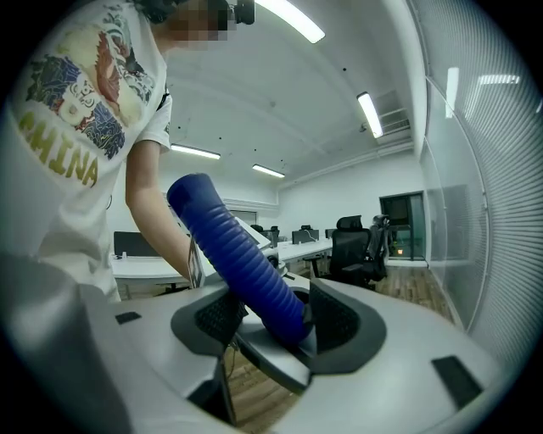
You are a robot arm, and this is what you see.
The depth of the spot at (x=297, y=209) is 493 centimetres.
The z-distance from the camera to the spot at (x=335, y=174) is 378 centimetres.
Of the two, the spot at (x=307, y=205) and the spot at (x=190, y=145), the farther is the spot at (x=307, y=205).
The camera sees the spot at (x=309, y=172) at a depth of 446 centimetres.
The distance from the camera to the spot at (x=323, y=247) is 192 centimetres.
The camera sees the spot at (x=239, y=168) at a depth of 458 centimetres.
